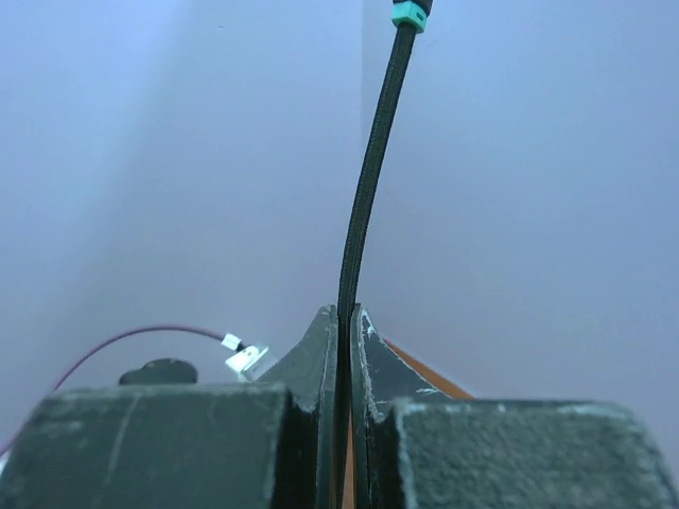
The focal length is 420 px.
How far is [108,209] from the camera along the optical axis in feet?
1.994

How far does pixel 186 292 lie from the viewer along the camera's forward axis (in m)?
0.739

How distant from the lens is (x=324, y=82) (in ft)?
2.533

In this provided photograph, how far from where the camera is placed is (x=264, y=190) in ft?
2.532

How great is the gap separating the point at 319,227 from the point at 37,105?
52.0 cm

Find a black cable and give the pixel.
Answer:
(366, 180)

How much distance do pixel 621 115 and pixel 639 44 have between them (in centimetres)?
8.2

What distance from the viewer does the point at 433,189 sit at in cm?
80.1

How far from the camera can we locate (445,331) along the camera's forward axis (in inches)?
35.42

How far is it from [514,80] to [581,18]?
112mm

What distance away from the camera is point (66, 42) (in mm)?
515

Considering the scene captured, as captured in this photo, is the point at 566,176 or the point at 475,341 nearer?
the point at 566,176

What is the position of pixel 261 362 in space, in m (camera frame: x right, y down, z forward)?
(-0.098, 0.115, 0.474)

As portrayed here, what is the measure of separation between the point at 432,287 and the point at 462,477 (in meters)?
0.876

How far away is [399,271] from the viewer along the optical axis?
0.948 m

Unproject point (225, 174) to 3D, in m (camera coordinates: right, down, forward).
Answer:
(-0.209, -0.147, 0.709)

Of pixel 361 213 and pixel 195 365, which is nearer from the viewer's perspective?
pixel 361 213

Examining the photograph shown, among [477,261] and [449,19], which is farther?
[477,261]

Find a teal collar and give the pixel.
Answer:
(408, 13)
